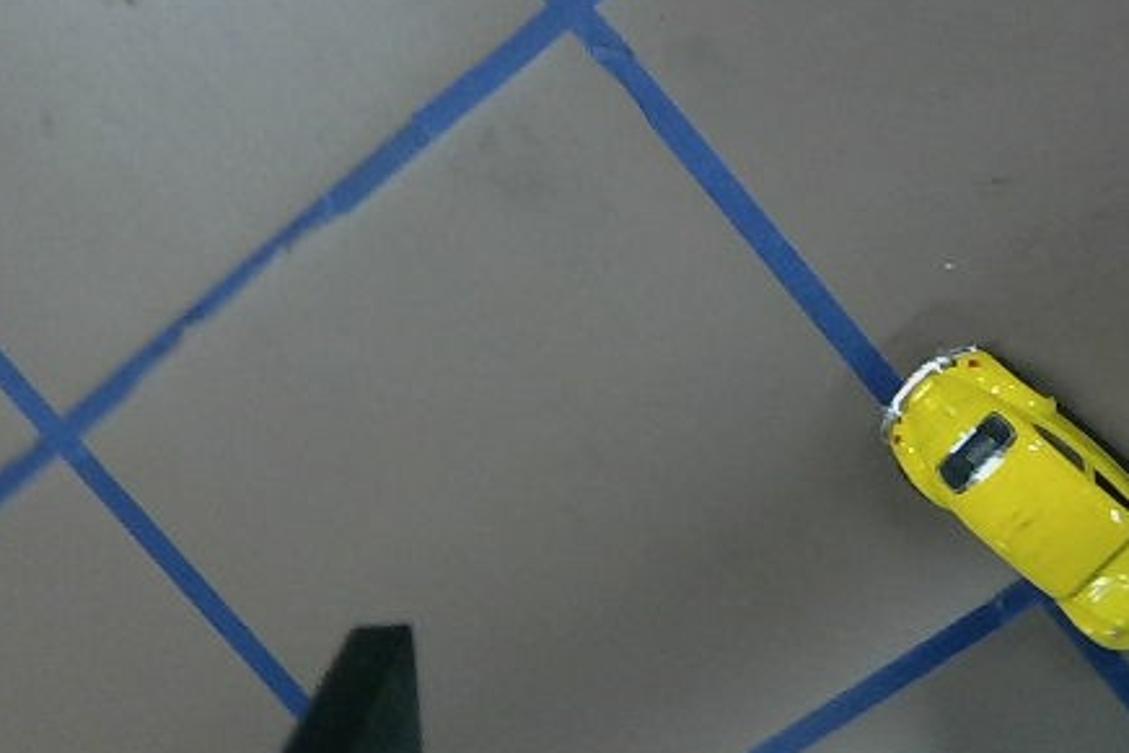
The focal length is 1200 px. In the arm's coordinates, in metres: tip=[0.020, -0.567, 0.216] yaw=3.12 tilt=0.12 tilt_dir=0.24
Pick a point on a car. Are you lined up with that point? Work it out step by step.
Car: at (1109, 547)
Going straight down, the gripper lands at: (810, 292)
Gap right in the image ≈ 0.086 m
Gap up in the image ≈ -0.068 m
Image right, in the arm's axes = (cos(yaw), sin(yaw)) = (cos(3.12), sin(3.12)) = (-1.000, 0.022)
Image up, in the arm's axes = (-sin(yaw), cos(yaw)) = (-0.022, -1.000)
Move = gap right × image right + gap up × image up = 0.086 × (-1.000, 0.022) + (-0.068) × (-0.022, -1.000) = (-0.085, 0.070) m
Goal = tip + move = (0.020, -0.567) + (-0.085, 0.070) = (-0.065, -0.497) m
Distance to move = √((-0.085)² + 0.070²) = 0.110 m
Lined up (within 0.02 m)? 0.110 ≥ 0.02, so no
